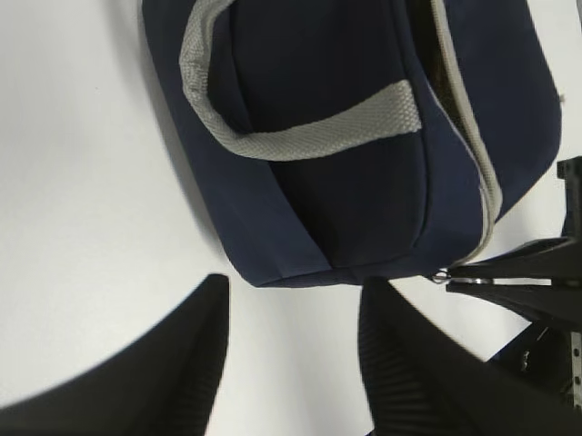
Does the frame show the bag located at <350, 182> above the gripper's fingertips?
Yes.
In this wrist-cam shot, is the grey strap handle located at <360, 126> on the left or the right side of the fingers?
The grey strap handle located at <360, 126>? right.
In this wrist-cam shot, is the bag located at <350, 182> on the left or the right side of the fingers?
The bag located at <350, 182>? right.
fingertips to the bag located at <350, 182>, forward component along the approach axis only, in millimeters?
Around 89 millimeters forward.
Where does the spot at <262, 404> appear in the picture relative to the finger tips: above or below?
The spot at <262, 404> appears below the finger tips in the picture.
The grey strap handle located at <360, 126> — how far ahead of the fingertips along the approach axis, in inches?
The grey strap handle located at <360, 126>: 2.9 inches.
